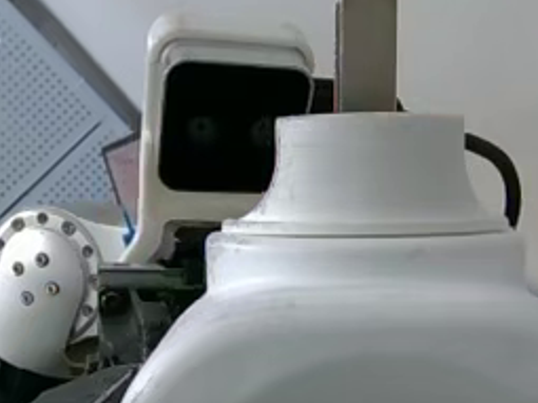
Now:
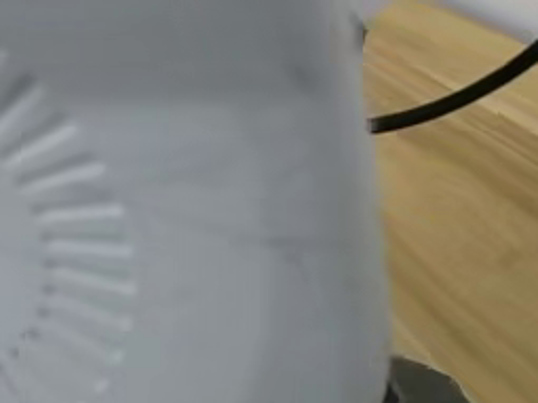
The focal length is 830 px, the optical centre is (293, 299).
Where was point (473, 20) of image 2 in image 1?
hidden
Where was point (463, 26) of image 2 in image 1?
hidden
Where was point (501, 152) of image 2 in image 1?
hidden
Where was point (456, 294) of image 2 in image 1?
out of view
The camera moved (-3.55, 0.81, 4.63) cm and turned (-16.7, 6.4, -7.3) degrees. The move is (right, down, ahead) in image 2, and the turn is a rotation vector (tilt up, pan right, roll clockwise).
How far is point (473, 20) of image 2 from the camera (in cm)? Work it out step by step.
Same point in image 1: hidden, so can't triangulate
Estimated depth ≈ 61.3 cm
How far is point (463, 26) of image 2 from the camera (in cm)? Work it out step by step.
Same point in image 1: hidden, so can't triangulate
Estimated depth ≈ 60.7 cm
